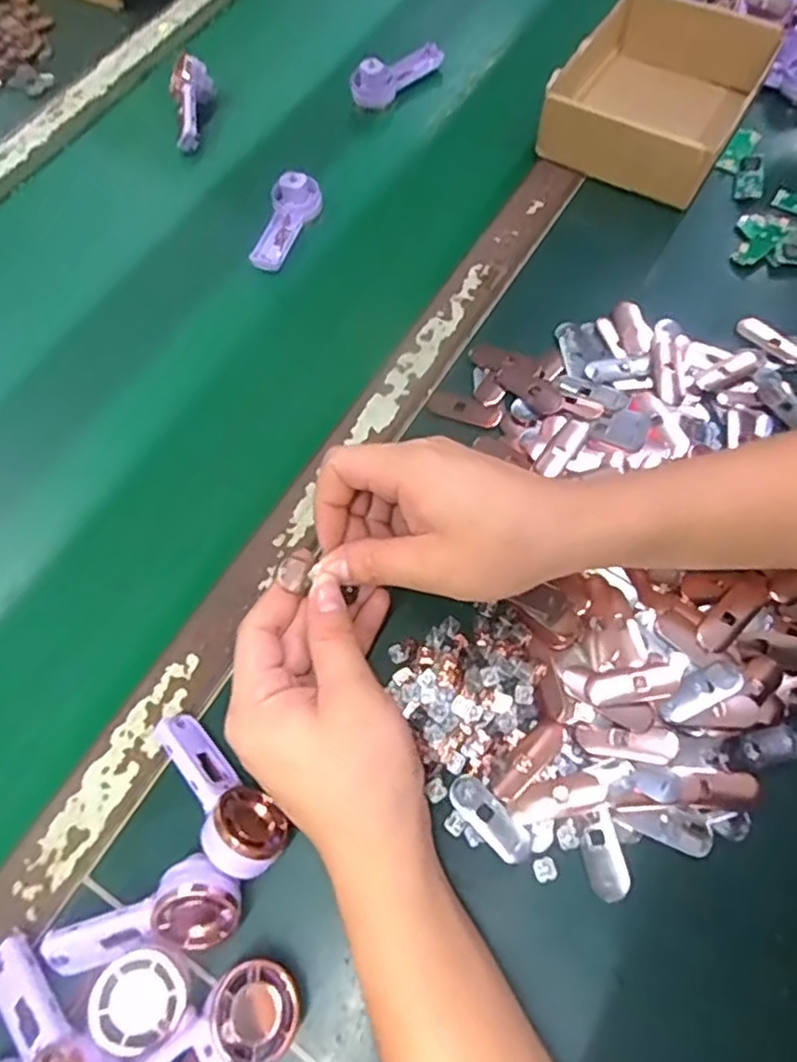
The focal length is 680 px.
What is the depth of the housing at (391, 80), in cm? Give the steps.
Edge pixels: (355, 103), (434, 43)
Physical size ≈ 9.0 cm
Size in pixels = sqrt((434 - 355)^2 + (103 - 43)^2) = 99 px
Distance = focal length * physical size / size in pixels = 680 * 9.0 / 99 = 61.8 cm
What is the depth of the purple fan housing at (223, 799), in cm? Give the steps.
Edge pixels: (154, 731), (274, 862)
Physical size ≈ 9.1 cm
Size in pixels = sqrt((274 - 154)^2 + (862 - 731)^2) = 178 px
Distance = focal length * physical size / size in pixels = 680 * 9.1 / 178 = 34.8 cm
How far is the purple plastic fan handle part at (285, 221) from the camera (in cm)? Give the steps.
Edge pixels: (305, 173), (270, 272)
Physical size ≈ 8.5 cm
Size in pixels = sqrt((305 - 270)^2 + (272 - 173)^2) = 105 px
Distance = focal length * physical size / size in pixels = 680 * 8.5 / 105 = 55.0 cm
